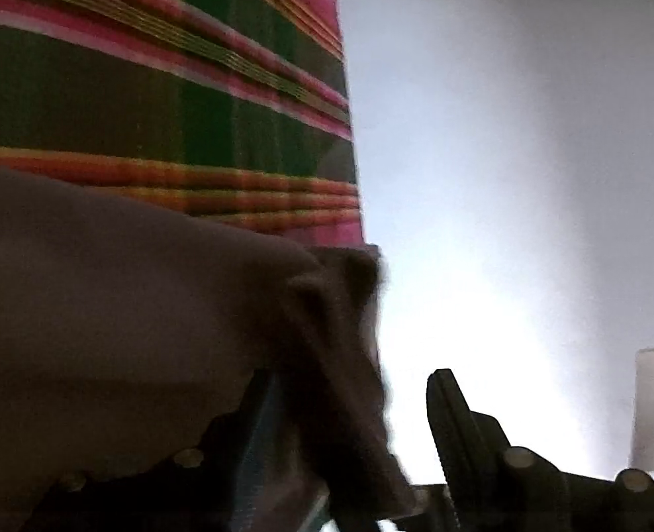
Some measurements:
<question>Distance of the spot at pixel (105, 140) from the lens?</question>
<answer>Estimated at 0.113 meters.</answer>
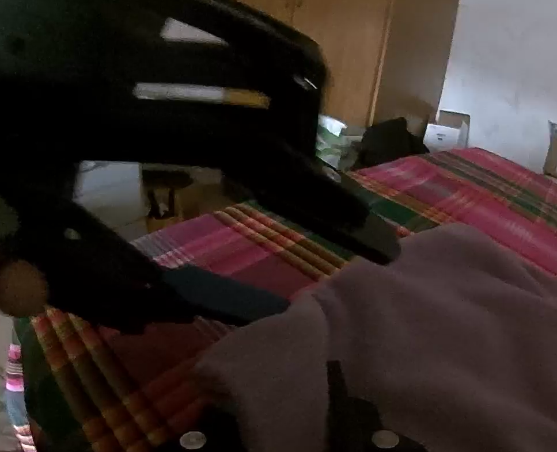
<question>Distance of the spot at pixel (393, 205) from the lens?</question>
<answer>Estimated at 0.302 meters.</answer>
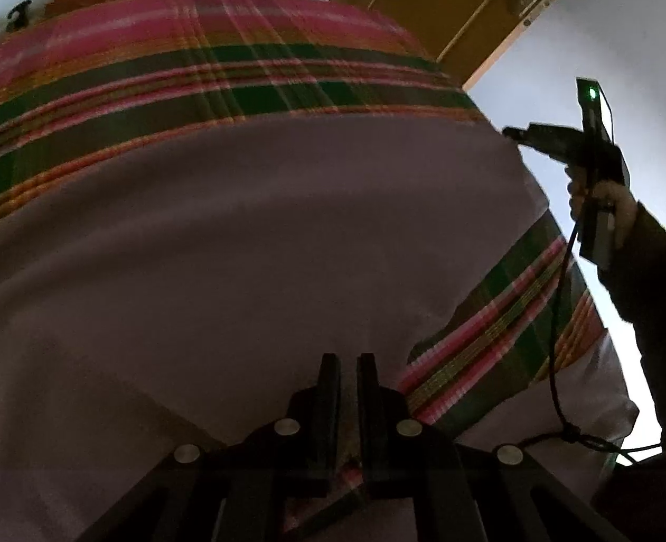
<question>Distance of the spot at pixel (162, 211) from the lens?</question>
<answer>Estimated at 0.141 meters.</answer>
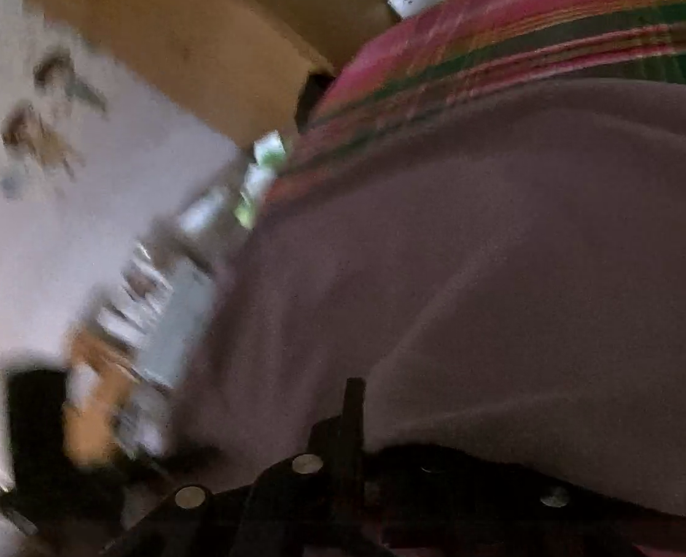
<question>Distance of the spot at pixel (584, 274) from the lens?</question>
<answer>Estimated at 0.114 meters.</answer>
